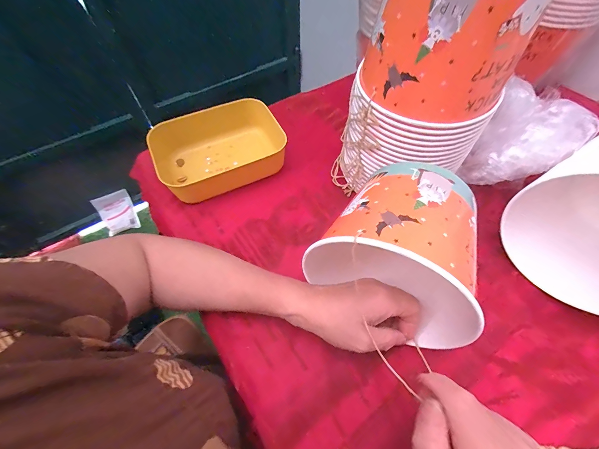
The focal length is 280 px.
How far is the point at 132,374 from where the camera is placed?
0.708ft

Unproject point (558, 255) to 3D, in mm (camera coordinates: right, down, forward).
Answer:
(292, 35, 310)

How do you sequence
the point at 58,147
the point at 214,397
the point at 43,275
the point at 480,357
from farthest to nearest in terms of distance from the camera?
the point at 58,147, the point at 480,357, the point at 214,397, the point at 43,275

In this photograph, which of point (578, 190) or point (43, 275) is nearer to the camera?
point (43, 275)

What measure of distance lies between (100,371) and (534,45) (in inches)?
28.74

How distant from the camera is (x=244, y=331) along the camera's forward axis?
317 mm

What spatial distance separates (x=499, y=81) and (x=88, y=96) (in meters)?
0.409

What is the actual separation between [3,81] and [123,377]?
24.9 centimetres

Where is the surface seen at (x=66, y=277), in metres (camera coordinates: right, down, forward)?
(-0.188, 0.043, 0.222)

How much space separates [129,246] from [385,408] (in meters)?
0.317

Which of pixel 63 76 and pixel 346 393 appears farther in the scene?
pixel 346 393

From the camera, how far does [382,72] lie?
27.9 centimetres

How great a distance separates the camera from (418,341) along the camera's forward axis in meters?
0.294

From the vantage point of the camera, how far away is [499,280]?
346 millimetres

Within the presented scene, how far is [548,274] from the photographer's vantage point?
12.67 inches

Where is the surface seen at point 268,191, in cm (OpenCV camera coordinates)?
(-4.9, -5.3, 43.3)

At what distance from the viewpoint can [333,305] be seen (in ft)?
0.888

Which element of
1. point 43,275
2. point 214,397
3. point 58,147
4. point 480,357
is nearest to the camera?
point 43,275

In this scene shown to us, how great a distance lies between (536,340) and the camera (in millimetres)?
318

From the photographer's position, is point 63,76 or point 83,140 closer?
point 63,76

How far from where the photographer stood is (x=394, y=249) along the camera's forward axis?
207 mm

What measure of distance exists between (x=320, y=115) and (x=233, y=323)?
393 mm

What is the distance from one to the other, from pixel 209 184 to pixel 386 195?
24.8 centimetres
